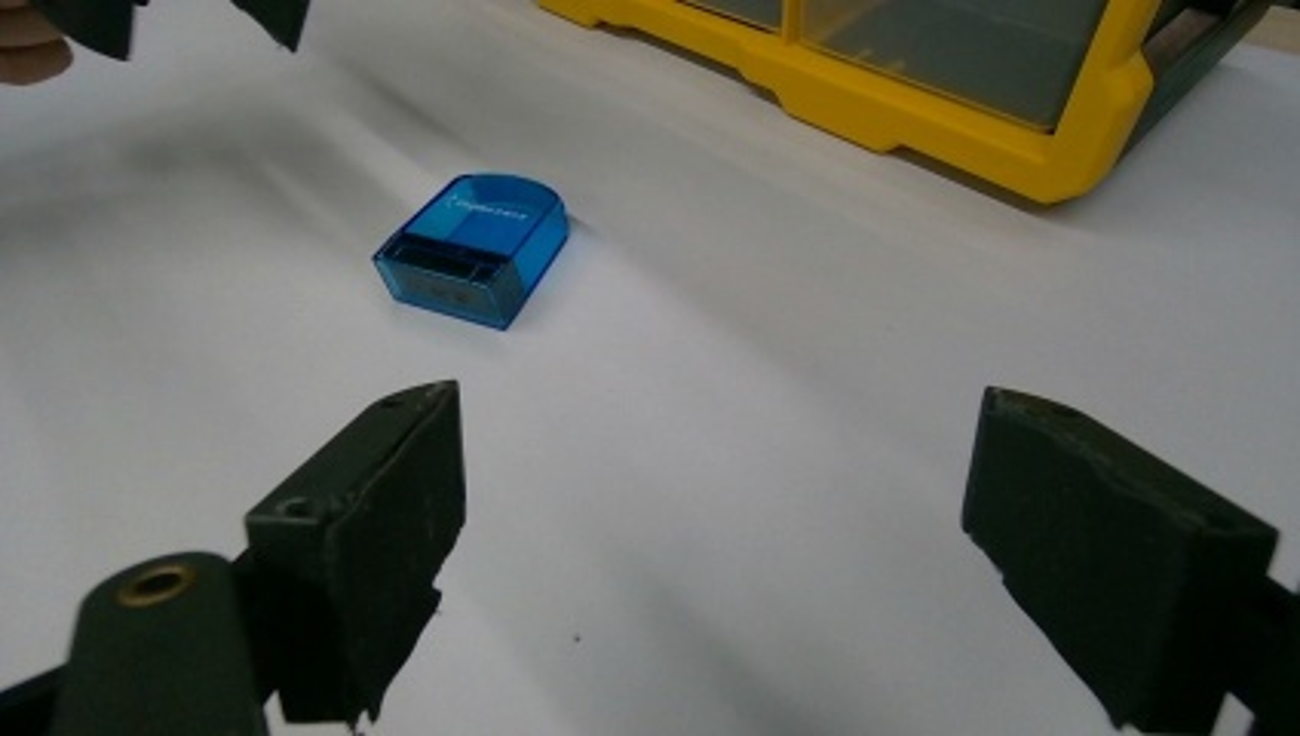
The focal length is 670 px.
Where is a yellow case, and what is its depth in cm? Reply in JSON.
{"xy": [881, 111], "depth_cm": 25.9}
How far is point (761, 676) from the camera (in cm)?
15.6
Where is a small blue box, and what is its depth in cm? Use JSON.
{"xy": [461, 265], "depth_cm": 23.0}
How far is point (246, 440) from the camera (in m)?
0.22
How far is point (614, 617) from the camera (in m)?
0.17
